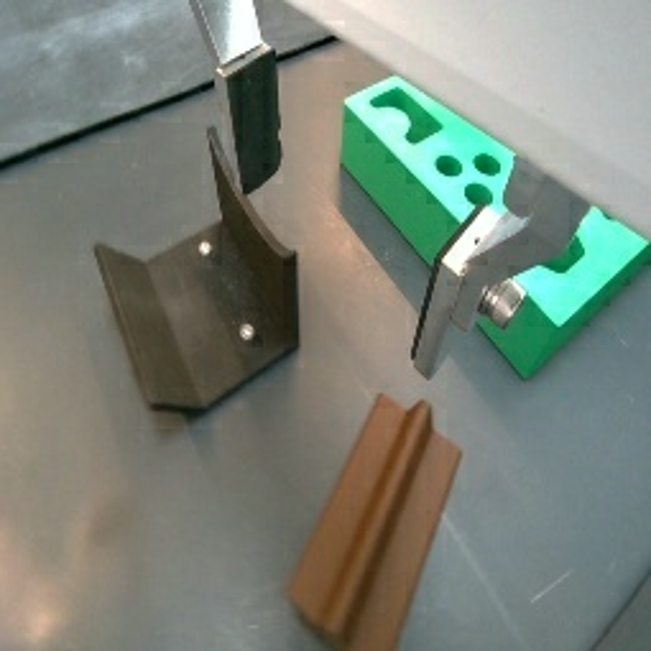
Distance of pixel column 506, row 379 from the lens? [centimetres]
28.9 centimetres
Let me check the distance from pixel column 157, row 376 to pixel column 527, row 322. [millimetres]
243 millimetres
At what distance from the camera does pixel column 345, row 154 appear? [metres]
0.385 metres
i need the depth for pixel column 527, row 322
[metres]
0.268 metres
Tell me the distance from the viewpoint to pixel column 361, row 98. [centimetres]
36.2 centimetres
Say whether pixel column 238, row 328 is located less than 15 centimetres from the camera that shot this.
no
